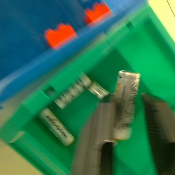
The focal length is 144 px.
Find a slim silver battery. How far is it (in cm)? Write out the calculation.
Pixel: (126, 104)
Edge pixels: (118, 140), (129, 72)
Apparent span = √((129 − 118)² + (140 − 72)²) = 69 px
Actual span ≈ 4.9 cm
Depth = focal length × actual span / apparent span = 144 × 4.9 / 69 = 10.2 cm
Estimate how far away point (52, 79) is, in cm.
9.8
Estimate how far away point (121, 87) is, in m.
0.098
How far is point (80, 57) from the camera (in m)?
0.106
